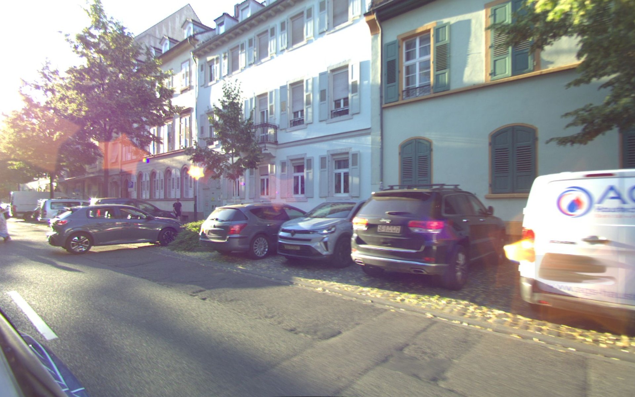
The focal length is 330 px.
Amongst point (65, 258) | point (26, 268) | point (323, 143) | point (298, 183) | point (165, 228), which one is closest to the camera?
point (26, 268)

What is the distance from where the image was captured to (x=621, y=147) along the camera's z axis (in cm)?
866

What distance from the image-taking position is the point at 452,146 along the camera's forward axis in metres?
11.5

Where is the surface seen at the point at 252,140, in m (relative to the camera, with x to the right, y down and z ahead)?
(-2.32, -2.14, 12.71)

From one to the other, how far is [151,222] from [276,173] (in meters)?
7.51

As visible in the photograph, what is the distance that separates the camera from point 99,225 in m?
10.1

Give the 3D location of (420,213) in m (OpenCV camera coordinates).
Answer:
(1.72, 0.25, 5.28)

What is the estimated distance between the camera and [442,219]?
17.5 feet

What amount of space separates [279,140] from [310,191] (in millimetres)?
3395

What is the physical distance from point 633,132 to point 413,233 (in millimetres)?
7756

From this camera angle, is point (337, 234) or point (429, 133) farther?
point (429, 133)

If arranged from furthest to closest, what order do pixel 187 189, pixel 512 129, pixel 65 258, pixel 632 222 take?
pixel 187 189 > pixel 512 129 > pixel 65 258 > pixel 632 222

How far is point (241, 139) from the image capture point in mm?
11516

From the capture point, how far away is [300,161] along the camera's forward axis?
54.4 ft

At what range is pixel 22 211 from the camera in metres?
30.0

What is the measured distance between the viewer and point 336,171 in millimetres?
15116

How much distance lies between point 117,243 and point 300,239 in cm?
669

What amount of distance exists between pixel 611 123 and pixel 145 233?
503 inches

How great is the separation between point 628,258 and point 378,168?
10.2m

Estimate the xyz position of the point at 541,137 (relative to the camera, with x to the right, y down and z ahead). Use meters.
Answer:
(6.80, -1.73, 9.80)

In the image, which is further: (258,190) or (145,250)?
(258,190)

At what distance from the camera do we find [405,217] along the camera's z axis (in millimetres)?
5421

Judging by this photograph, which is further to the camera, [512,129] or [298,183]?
[298,183]
